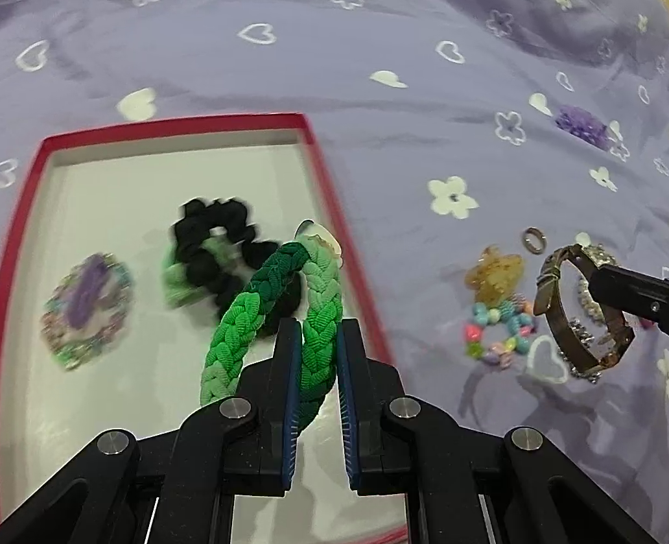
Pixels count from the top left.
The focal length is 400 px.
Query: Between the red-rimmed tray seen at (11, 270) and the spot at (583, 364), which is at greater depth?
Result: red-rimmed tray seen at (11, 270)
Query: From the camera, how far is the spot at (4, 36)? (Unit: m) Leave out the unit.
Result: 0.258
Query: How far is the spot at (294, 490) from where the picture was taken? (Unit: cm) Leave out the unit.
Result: 17.5
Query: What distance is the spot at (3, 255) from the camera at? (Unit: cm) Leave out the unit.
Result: 17.9
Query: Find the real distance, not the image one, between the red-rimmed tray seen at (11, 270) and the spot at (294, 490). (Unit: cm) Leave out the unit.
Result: 20.5
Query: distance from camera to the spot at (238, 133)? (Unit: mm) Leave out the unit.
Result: 290
